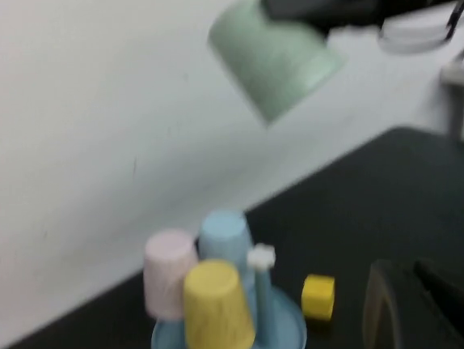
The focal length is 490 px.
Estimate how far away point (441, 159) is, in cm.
99.6
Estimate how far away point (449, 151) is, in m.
1.03
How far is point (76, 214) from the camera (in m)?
0.65
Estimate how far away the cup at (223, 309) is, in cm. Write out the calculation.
Physical size ≈ 6.7 cm
Edge pixels: (185, 311), (248, 308)
Size in pixels = √((248 − 185)² + (311 − 308)²) = 63 px
Distance from the camera = focal length × physical size ÷ size in pixels = 490 × 6.7 ÷ 63 = 52.1 cm
